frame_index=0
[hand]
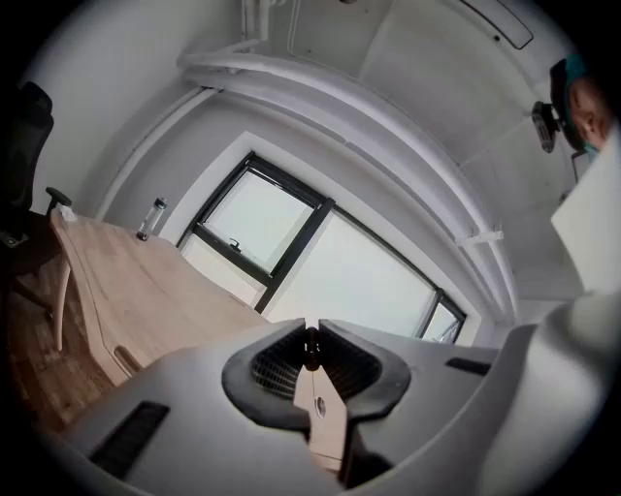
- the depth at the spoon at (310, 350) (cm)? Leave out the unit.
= 8.8
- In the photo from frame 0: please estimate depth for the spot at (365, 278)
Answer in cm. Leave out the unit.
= 136.4
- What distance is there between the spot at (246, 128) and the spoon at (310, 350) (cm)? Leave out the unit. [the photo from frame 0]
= 155.0
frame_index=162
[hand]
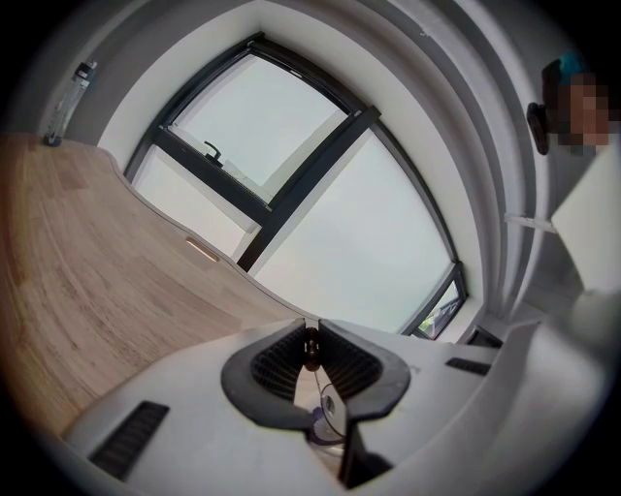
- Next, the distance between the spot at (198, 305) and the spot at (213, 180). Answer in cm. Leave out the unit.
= 66.6
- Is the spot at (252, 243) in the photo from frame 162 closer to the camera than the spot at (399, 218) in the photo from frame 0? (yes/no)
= Yes.
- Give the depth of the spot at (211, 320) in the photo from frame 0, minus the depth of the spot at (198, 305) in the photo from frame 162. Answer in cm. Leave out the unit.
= 25.9
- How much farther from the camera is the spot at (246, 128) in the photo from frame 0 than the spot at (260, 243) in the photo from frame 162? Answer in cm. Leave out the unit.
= 30.5
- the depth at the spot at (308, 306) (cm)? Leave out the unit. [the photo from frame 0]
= 125.5
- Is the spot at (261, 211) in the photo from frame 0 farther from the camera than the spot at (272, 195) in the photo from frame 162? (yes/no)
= Yes.
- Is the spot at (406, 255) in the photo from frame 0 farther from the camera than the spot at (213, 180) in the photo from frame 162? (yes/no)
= Yes.
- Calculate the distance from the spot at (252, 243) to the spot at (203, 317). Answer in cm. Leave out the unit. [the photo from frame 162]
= 52.1
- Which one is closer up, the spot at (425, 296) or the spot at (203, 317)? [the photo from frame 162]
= spot at (203, 317)
